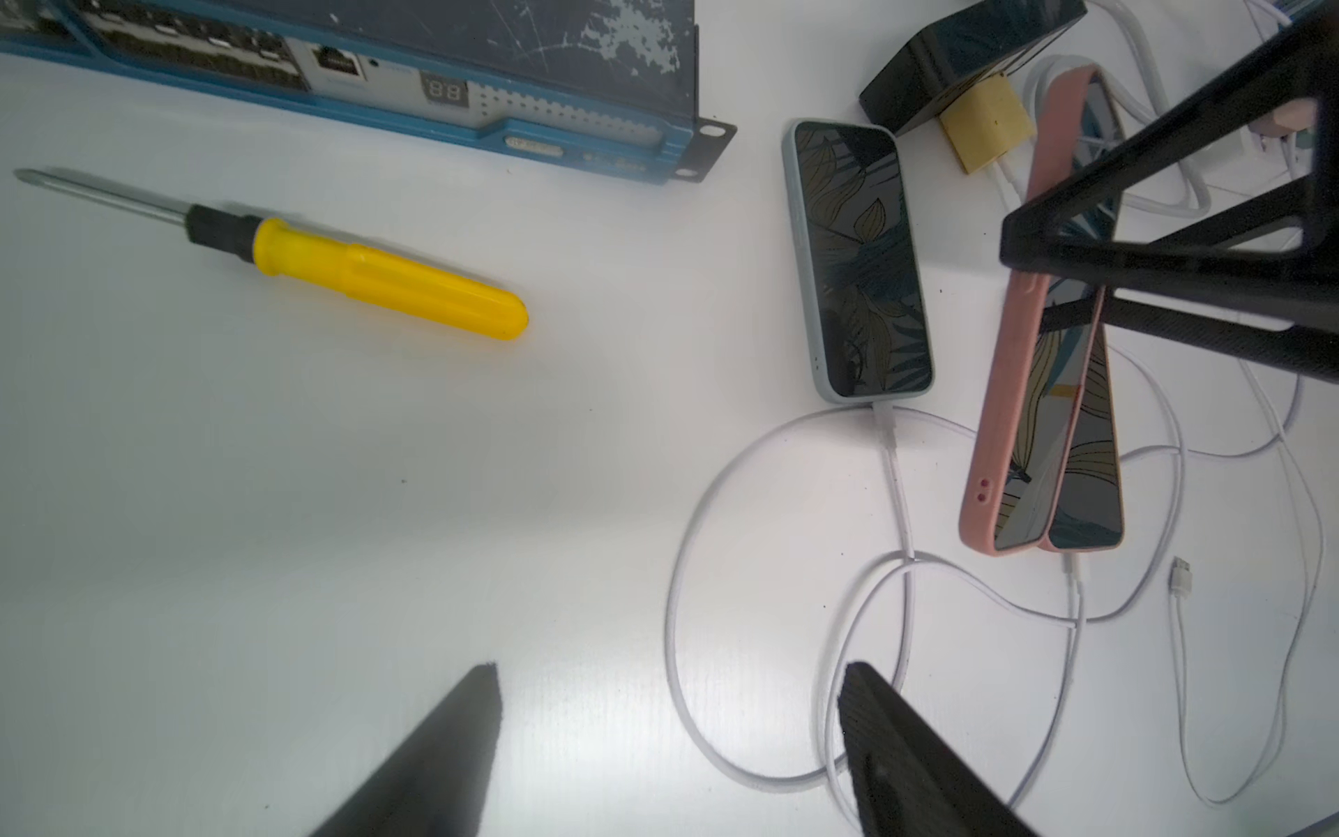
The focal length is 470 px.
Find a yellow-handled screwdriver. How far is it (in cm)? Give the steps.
Position in the image: (379, 277)
Edges: (263, 273), (279, 219)
Size in the image = sqrt((279 - 263)^2 + (273 - 219)^2) = 56 px
True size ≈ 1.9 cm
Depth = focal length * true size / size in the image = 470 * 1.9 / 56 = 15.9 cm
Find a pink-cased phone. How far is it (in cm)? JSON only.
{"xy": [1057, 126], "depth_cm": 14.4}
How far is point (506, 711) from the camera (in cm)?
18.3
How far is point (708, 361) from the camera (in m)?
0.233
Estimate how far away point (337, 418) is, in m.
0.178
